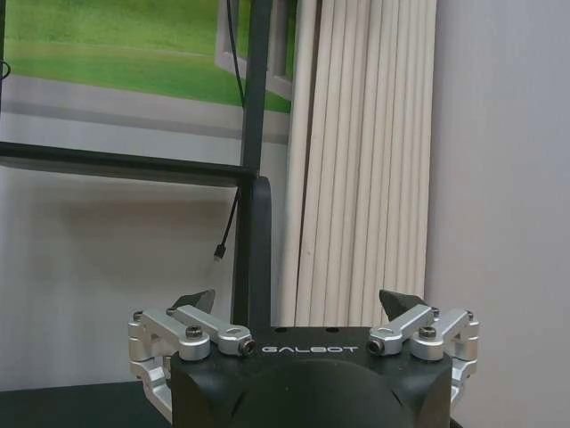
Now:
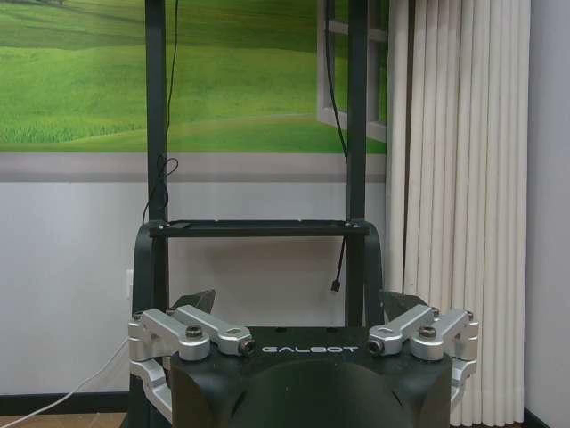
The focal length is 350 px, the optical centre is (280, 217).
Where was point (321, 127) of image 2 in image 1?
[218, 74]
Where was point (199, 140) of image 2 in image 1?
[62, 65]
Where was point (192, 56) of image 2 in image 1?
out of view
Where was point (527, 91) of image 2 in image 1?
[432, 59]
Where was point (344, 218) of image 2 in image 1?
hidden
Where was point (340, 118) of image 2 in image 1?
[240, 65]
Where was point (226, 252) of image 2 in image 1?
[89, 210]
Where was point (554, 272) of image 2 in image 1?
[451, 244]
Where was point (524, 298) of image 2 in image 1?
[423, 274]
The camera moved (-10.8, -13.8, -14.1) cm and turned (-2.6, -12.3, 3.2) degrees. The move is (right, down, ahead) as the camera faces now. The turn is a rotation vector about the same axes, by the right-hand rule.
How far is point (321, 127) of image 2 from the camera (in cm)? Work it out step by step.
Match in image 1: (218, 74)
Lens distortion: small
Corrected for the turn = (218, 74) rotated by (2.6, 12.3, -3.2) degrees = (285, 59)
Disparity in y = 59 - 127 = -68 px
Pixels from centre = 59 - 217 = -158 px
Depth = (focal length * move down - pixels from centre * move ahead) / disparity = (350 * (-13.8) - (-158) * (-14.1)) / (-68) = (-4830 - 2227.8) / (-68) = -7057.8 / (-68) = 103.8 cm
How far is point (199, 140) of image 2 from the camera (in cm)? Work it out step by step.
Match in image 1: (62, 65)
Lens distortion: small
Corrected for the turn = (62, 65) rotated by (2.6, 12.3, -3.2) degrees = (145, 72)
Disparity in y = 72 - 140 = -68 px
Pixels from centre = 72 - 217 = -145 px
Depth = (focal length * move down - pixels from centre * move ahead) / disparity = (350 * (-13.8) - (-145) * (-14.1)) / (-68) = (-4830 - 2044.5) / (-68) = -6874.5 / (-68) = 101.1 cm
